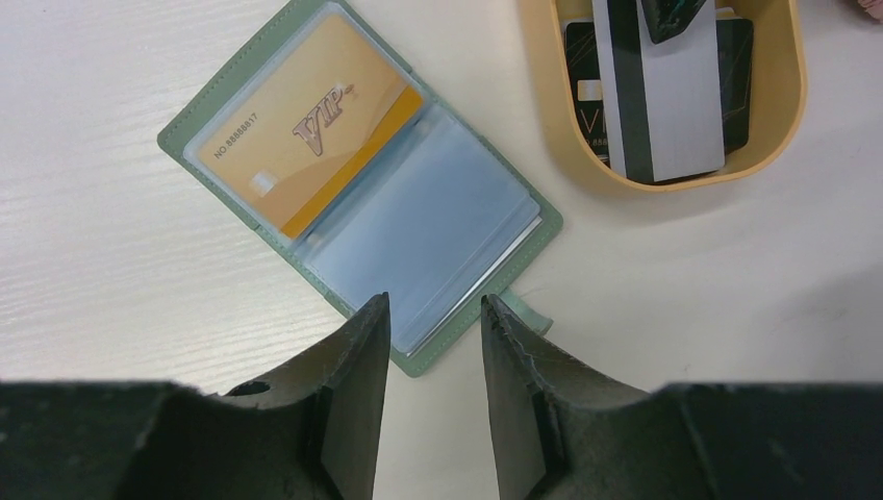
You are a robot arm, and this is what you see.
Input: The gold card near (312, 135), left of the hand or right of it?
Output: left
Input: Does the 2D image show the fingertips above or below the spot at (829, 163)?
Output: below
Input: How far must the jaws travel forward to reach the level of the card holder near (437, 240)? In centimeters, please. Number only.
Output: 5.2
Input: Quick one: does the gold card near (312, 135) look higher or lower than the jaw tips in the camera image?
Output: higher
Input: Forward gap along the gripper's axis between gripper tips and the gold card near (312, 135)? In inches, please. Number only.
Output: 3.1
